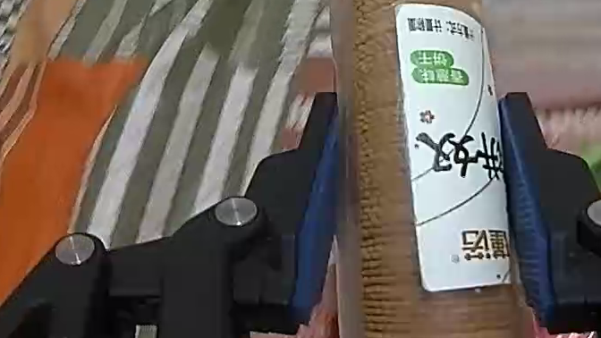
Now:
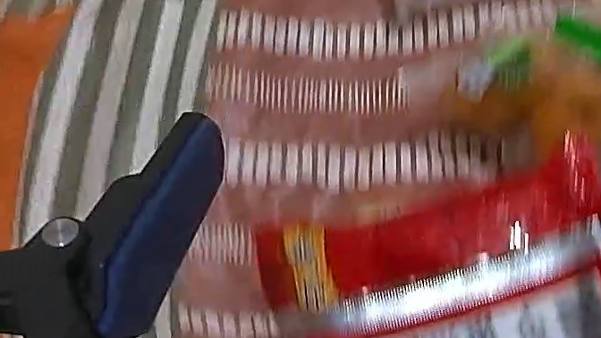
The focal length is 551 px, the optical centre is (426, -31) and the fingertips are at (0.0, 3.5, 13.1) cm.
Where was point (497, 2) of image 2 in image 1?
[568, 110]
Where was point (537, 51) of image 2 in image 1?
out of view
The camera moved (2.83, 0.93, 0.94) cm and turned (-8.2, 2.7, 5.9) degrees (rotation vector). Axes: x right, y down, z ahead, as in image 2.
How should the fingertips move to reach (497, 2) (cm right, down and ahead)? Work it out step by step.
Match in image 1: (568, 110)
Lens distortion: too large to triangulate
Estimated depth ≈ 27.8 cm
Right of the camera = (x - centre x) · depth / focal length = (497 - 426) · 27.8 / 551 = 3.6 cm
Down from the camera = (y - centre y) · depth / focal length = (2 - (-31)) · 27.8 / 551 = 1.7 cm
From the fingertips = (right, down, depth) - fingertips = (3.6, 1.7, 27.8) - (0.0, 3.5, 13.1) = (3.6, -1.8, 14.7) cm
Would the fingertips close on that exact spot? no
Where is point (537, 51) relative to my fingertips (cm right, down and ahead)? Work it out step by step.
Match in image 1: out of view, so can't triangulate
Estimated depth ≈ 20.2 cm
Right of the camera ≈ 4.2 cm
Down from the camera ≈ 3.1 cm
From the fingertips = (right, down, depth) - fingertips = (4.2, 3.1, 20.2) - (0.0, 3.5, 13.1) = (4.2, -0.4, 7.1) cm
Would the fingertips close on that exact spot? no
